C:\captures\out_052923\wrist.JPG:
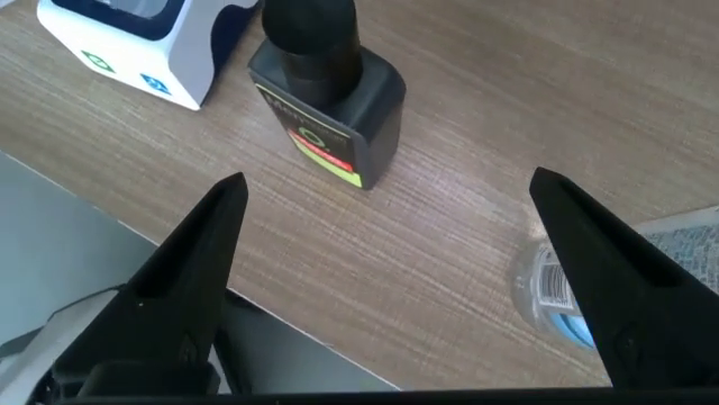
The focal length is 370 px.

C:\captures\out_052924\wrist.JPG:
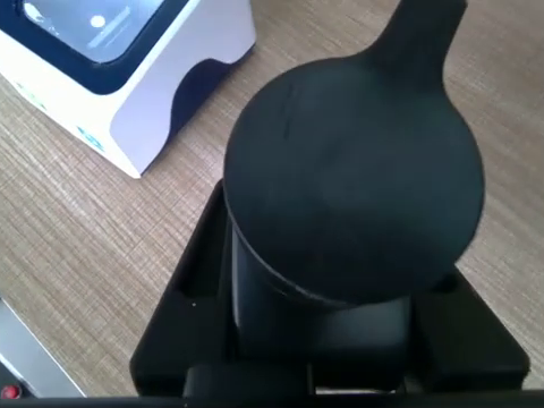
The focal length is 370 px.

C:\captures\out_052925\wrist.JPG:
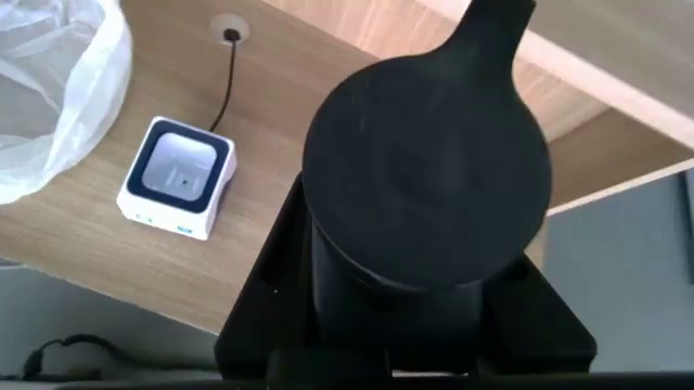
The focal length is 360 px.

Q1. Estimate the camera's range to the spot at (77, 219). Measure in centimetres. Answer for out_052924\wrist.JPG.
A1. 20.0 centimetres

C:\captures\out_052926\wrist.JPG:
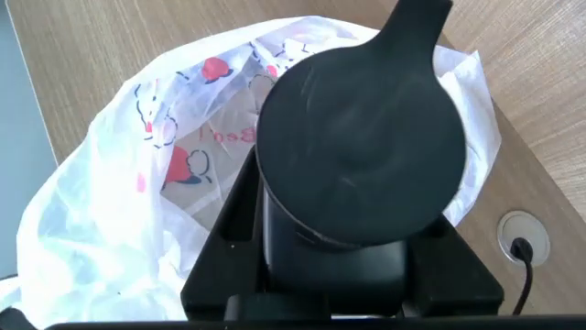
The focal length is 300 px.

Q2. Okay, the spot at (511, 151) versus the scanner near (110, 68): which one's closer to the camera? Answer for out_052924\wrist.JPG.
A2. The scanner near (110, 68)

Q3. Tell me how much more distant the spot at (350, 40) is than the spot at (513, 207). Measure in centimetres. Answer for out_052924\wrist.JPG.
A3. 3.0 centimetres

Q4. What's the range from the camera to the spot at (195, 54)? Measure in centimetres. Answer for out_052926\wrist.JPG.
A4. 25.5 centimetres

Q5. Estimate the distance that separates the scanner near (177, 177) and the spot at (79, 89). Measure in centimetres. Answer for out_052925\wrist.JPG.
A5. 16.7 centimetres

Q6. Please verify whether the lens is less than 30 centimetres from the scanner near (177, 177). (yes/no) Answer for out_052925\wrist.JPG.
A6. No

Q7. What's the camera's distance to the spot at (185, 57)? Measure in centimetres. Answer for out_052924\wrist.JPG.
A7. 17.9 centimetres

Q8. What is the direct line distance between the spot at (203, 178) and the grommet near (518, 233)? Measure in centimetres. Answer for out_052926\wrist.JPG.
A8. 32.0 centimetres

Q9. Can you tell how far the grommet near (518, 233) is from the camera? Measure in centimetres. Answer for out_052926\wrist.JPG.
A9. 29.6 centimetres

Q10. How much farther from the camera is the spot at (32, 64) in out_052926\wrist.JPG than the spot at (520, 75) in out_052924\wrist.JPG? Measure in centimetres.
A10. 8.9 centimetres

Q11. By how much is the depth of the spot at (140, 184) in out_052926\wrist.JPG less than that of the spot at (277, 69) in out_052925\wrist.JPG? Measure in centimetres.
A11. 27.9 centimetres

